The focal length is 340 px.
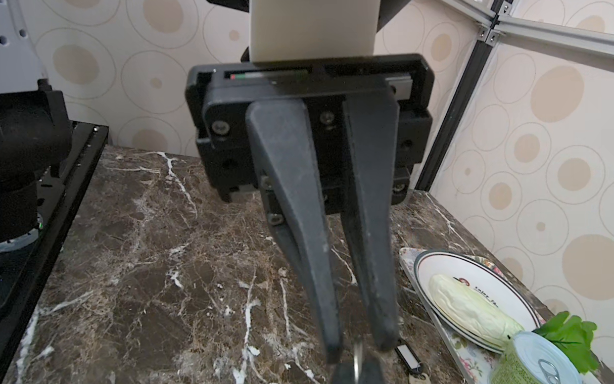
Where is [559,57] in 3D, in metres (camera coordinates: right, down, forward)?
(0.506, -0.253, 0.605)

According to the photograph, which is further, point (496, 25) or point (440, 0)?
point (496, 25)

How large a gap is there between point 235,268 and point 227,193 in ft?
0.95

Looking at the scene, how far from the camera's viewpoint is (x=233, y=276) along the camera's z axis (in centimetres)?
42.8

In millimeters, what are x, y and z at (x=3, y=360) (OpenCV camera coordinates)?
(-226, 119, 298)

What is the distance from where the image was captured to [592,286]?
1.714 feet

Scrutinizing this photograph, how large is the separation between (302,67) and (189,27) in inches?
22.06

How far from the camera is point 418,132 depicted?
15.1 cm

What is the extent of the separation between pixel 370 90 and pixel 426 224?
2.076 feet

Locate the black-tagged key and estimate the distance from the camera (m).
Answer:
[407, 354], 0.384 m

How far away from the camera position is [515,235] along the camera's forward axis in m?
0.67

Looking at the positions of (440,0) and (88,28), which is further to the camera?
(440,0)

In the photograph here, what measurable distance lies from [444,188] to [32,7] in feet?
2.82

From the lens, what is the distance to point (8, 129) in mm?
308

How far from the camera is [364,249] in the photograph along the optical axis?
0.10m

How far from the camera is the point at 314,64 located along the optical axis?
139mm

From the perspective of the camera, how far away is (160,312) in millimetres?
362

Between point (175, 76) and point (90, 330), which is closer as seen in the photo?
point (90, 330)
